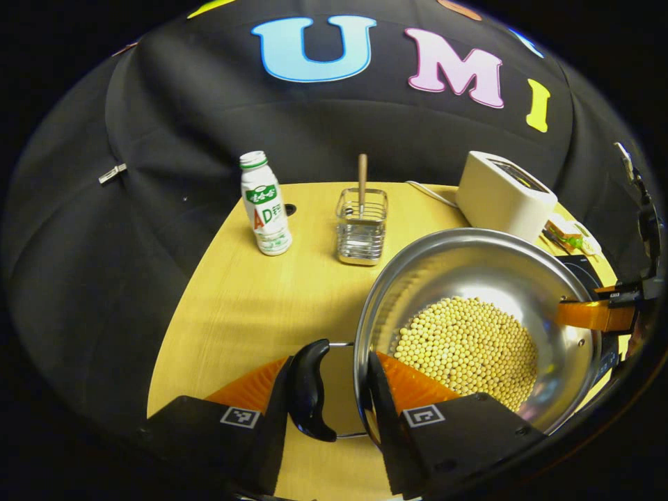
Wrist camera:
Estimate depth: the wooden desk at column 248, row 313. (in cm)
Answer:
29.2
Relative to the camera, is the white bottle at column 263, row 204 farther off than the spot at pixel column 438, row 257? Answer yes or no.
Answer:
Yes.
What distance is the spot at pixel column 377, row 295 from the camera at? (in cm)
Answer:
15.1
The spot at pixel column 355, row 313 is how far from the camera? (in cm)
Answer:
29.9
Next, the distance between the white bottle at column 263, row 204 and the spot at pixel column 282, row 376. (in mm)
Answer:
271
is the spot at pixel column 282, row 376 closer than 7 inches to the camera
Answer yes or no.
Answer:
Yes.
